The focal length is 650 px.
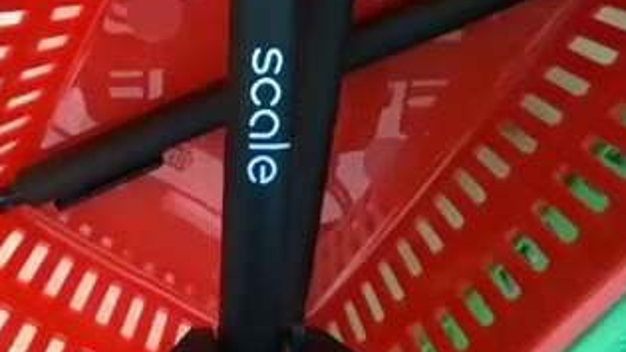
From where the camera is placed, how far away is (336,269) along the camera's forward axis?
16.9 cm

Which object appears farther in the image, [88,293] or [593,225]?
[88,293]

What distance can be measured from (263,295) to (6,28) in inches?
2.62

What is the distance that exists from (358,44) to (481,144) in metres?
0.04

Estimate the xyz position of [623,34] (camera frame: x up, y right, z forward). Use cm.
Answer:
(2.6, 5.8, 13.9)

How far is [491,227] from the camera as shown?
14.1 cm

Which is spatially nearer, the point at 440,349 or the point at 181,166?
the point at 440,349

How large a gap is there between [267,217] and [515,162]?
0.244 ft

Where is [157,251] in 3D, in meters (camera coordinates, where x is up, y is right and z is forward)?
(-0.020, -0.041, 0.164)

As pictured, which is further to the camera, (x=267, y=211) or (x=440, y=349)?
(x=440, y=349)

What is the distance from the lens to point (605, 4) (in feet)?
0.48

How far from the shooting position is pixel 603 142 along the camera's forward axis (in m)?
0.13

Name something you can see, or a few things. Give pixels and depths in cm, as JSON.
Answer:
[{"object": "black pen", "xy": [265, 140], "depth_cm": 8.7}]

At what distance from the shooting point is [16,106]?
0.433 feet

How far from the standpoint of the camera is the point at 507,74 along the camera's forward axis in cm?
15.4

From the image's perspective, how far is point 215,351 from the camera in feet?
0.30

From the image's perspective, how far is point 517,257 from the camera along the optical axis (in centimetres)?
13.2

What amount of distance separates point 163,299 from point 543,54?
107mm
